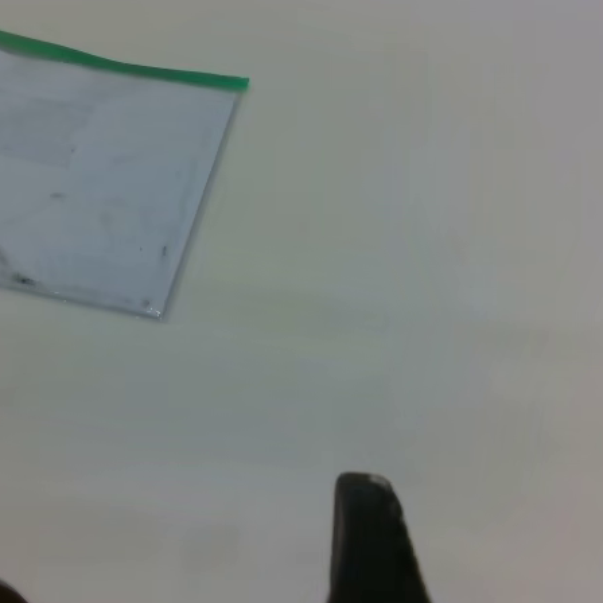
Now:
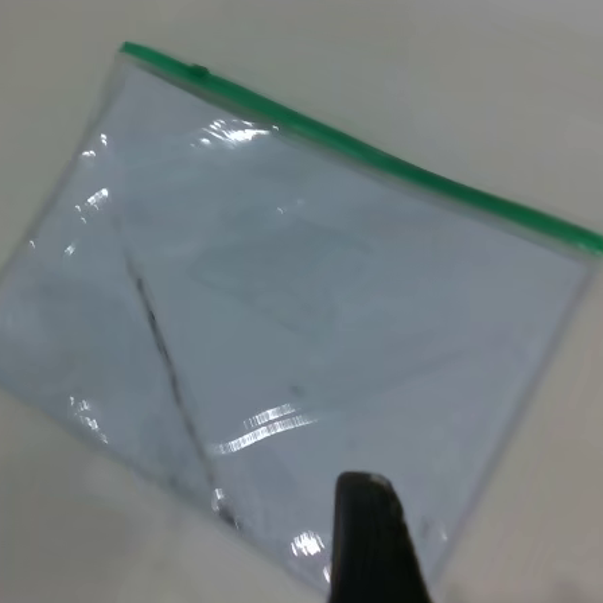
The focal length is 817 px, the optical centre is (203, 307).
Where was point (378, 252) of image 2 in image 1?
[96, 107]
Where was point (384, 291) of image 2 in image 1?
[105, 128]
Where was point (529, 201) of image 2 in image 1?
[187, 66]
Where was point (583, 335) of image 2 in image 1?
[236, 130]
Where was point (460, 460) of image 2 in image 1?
[177, 210]
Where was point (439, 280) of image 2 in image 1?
[140, 116]
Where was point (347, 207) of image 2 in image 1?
[68, 86]
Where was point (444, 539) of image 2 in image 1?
[179, 255]
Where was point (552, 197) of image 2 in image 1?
[200, 62]
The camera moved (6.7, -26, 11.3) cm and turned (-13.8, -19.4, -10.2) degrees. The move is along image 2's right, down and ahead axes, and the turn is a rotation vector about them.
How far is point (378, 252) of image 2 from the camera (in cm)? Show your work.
Match in image 1: (96, 107)
Lens distortion: small
Without the rotation = (96, 107) rotated by (13.8, 19.4, 10.2) degrees = (440, -119)
Parallax in y = -119 − 252 = -371 px
Pixels from centre = -119 − 307 = -426 px
Depth = (focal length × move down − pixels from centre × move ahead) / parallax = (817 × (-26) − (-426) × 11.3) / (-371) = (-21242 − (-4813.8)) / (-371) = -16428.2 / (-371) = 44.3 cm
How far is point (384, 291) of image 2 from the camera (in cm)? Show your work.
Match in image 1: (105, 128)
Lens distortion: small
Without the rotation = (105, 128) rotated by (13.8, 19.4, 10.2) degrees = (446, -93)
Parallax in y = -93 − 291 = -384 px
Pixels from centre = -93 − 307 = -400 px
Depth = (focal length × move down − pixels from centre × move ahead) / parallax = (817 × (-26) − (-400) × 11.3) / (-384) = (-21242 − (-4520)) / (-384) = -16722 / (-384) = 43.5 cm
